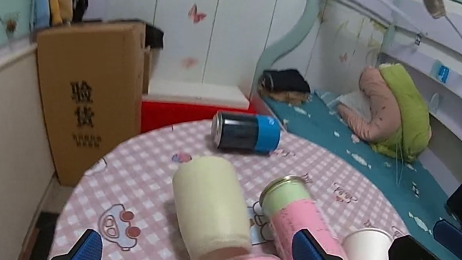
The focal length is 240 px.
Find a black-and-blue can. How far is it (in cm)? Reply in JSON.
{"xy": [234, 131], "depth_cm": 38.8}
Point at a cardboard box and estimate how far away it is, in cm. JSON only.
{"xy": [89, 64], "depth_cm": 83.3}
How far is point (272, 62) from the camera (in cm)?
158.6
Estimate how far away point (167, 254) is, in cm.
24.8
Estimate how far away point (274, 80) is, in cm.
143.5
